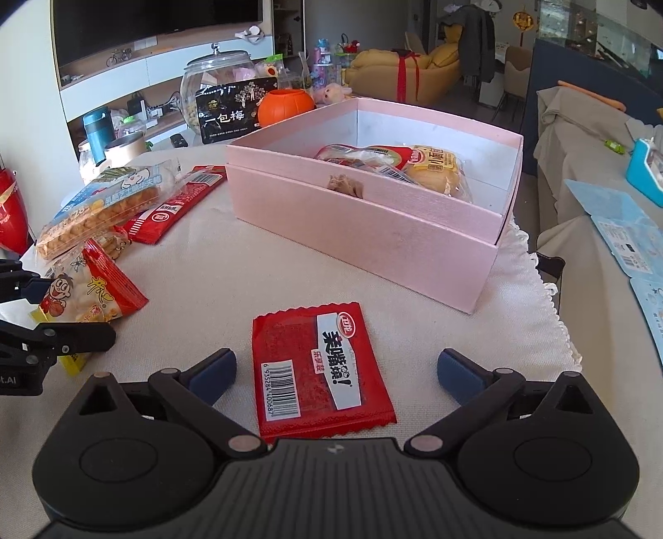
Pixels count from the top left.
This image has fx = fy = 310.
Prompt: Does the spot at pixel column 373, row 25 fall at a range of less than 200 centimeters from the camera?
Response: No

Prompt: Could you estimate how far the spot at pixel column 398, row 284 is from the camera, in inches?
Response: The spot at pixel column 398, row 284 sits about 7.5 inches away.

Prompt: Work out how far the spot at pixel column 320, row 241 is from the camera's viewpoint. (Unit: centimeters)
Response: Looks like 20.7 centimeters.

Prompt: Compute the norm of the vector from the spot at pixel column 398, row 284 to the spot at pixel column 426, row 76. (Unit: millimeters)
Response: Roughly 1862 millimeters in a straight line.

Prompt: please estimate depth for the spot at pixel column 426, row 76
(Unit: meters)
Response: Looks like 1.506 meters.

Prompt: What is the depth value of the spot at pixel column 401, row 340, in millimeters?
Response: Roughly 160 millimeters.

